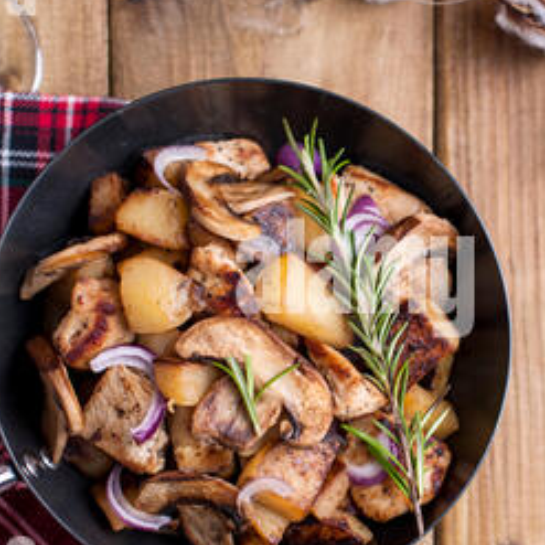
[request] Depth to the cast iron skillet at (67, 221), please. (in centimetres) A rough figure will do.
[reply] Around 67 cm.
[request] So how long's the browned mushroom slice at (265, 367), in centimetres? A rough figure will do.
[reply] Around 7 cm.
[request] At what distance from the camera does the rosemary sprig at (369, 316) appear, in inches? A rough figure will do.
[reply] Around 25 in.
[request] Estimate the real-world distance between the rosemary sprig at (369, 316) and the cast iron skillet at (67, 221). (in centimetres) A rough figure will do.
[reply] Around 15 cm.
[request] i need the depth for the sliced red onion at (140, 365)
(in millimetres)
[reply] Around 647 mm.
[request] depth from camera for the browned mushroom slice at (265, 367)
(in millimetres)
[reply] Around 634 mm.
